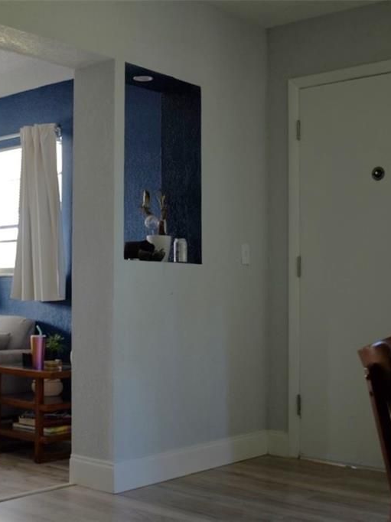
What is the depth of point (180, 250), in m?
4.273
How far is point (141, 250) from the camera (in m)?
4.090
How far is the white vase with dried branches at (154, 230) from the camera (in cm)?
419.9
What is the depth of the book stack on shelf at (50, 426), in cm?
492.2
